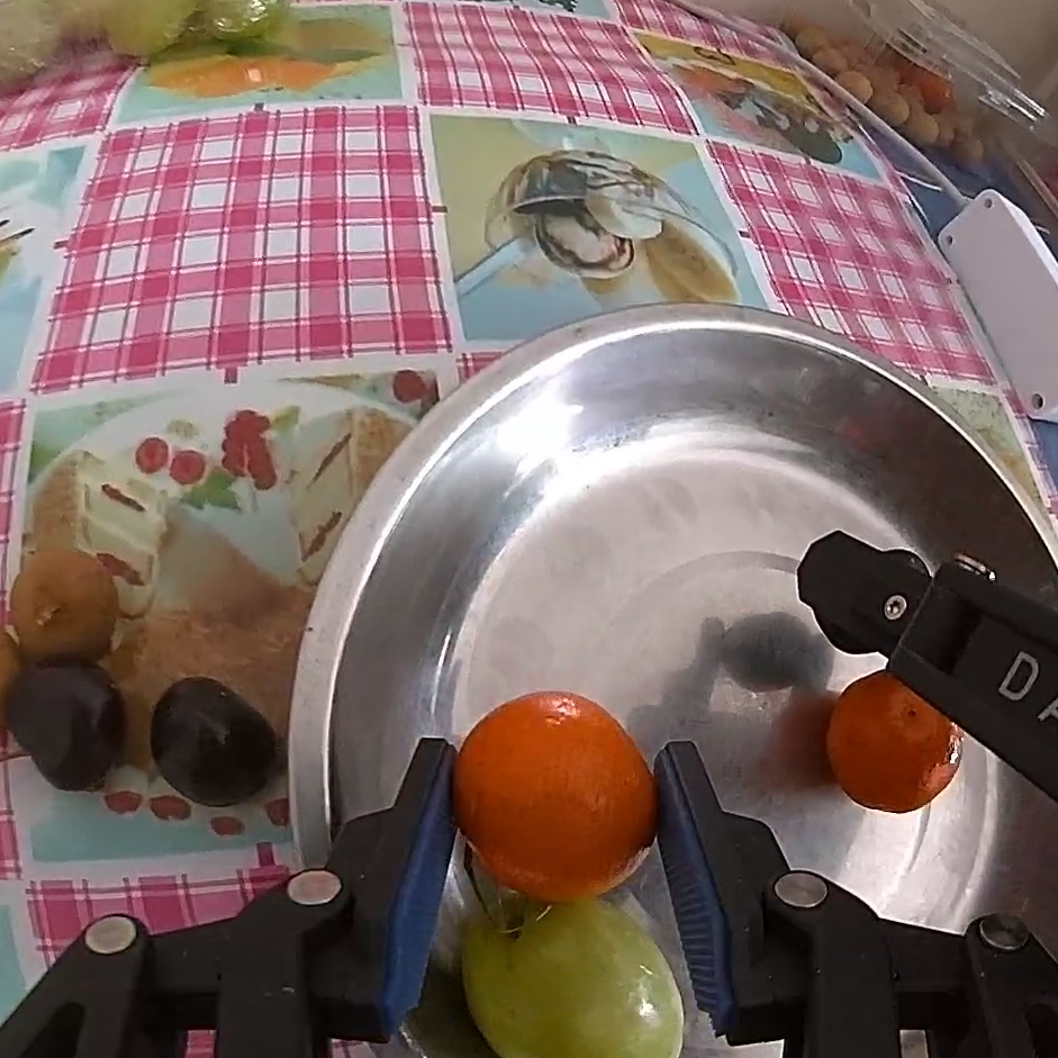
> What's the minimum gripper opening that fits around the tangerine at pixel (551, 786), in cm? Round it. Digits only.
3
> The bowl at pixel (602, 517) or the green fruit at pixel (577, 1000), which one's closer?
green fruit
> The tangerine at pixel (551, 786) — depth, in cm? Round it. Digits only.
10
